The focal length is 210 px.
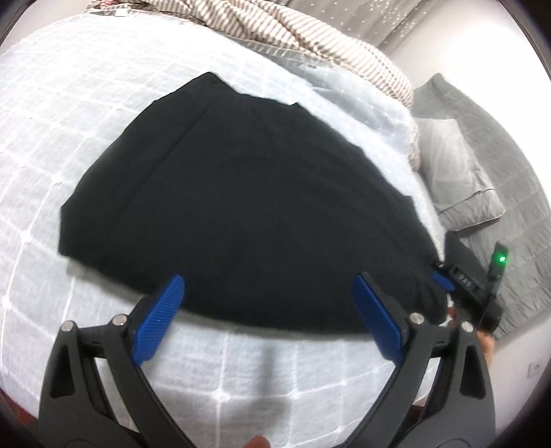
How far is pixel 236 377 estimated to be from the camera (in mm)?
128

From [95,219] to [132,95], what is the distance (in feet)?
0.70

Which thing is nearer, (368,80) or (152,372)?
(152,372)

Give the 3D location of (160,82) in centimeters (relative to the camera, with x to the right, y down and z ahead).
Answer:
(-17.6, -22.0, 25.7)

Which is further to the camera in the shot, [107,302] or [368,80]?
[368,80]

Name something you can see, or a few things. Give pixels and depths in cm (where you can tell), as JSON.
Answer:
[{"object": "pale blue checked bedspread", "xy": [69, 114]}, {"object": "striped blanket", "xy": [276, 38], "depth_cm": 51.2}, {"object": "large black garment", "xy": [248, 207]}]

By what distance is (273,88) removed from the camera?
1.438 ft

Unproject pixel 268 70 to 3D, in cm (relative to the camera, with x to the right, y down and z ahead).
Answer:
(-0.5, -42.2, 49.7)

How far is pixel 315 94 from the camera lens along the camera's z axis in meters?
0.59

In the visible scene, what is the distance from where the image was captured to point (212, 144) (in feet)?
0.69

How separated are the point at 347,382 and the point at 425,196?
83.4cm

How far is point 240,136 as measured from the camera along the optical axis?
0.791 ft

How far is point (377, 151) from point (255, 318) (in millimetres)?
654

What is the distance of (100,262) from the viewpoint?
11.1 centimetres

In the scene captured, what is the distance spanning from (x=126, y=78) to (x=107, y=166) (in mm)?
222

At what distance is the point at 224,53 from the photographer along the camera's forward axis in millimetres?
429

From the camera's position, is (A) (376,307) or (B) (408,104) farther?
(B) (408,104)

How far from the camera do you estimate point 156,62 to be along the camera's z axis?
0.913ft
